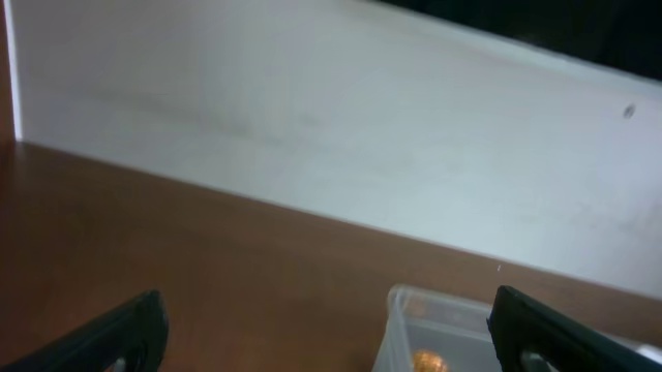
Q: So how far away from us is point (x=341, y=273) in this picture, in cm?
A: 49.5 centimetres
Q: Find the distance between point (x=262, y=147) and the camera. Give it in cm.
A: 62.8 centimetres
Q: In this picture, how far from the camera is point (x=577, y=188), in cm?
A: 64.8 centimetres
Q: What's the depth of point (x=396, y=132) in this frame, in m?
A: 0.617 metres
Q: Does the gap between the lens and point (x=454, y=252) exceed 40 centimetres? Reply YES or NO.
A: YES
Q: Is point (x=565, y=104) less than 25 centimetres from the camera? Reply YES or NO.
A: NO
